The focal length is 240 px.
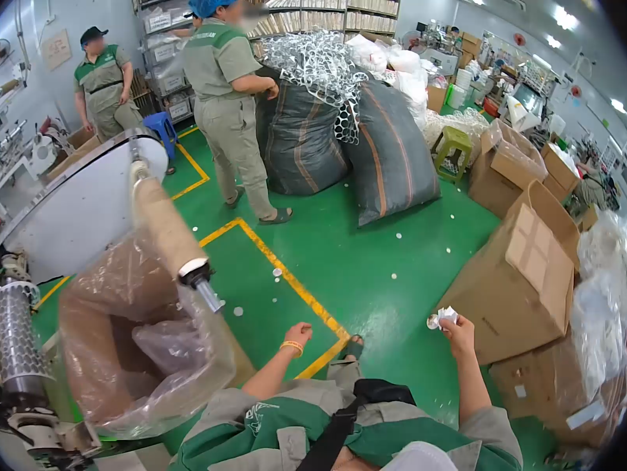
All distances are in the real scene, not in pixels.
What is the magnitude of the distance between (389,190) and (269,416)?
1.488 m

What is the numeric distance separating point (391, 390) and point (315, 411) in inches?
6.97

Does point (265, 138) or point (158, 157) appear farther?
point (265, 138)

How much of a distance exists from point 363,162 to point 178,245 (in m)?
1.460

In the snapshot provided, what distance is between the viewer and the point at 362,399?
31.3 centimetres

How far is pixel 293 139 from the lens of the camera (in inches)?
56.59

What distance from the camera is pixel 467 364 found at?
1.176ft

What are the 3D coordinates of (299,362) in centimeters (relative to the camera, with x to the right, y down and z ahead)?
(-7.2, 69.5, 120.1)

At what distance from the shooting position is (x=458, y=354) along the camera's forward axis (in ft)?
1.293

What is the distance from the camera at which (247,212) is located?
5.739 feet

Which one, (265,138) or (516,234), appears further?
(265,138)

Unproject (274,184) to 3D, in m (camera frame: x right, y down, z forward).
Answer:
(-0.292, -0.383, 1.785)

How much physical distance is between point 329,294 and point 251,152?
35.83 inches

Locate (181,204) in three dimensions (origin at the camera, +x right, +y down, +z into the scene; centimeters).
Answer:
(-105.3, -25.0, 172.6)

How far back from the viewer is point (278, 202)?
175.8cm

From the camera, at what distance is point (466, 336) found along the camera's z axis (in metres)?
0.401

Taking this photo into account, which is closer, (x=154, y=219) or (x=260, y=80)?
(x=154, y=219)

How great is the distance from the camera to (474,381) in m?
0.324

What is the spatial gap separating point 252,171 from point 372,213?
0.766 metres

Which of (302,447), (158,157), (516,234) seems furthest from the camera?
(516,234)

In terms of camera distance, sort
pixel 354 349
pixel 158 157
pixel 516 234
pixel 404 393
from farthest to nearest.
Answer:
pixel 354 349, pixel 516 234, pixel 158 157, pixel 404 393

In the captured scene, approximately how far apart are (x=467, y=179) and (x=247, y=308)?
2494mm

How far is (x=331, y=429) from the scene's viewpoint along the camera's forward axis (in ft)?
0.638
